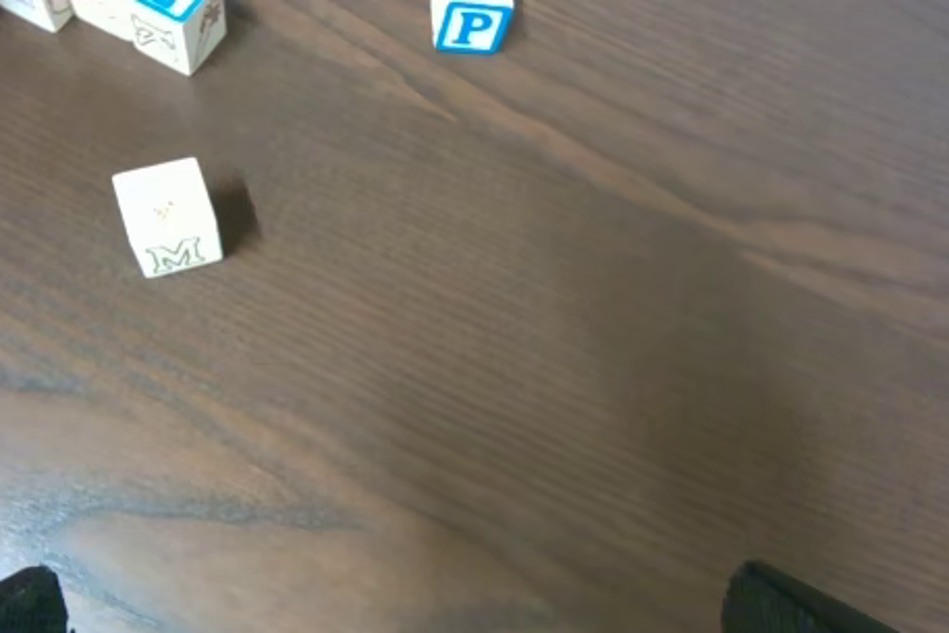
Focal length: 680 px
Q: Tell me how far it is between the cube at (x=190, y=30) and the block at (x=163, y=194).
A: around 3.1 inches
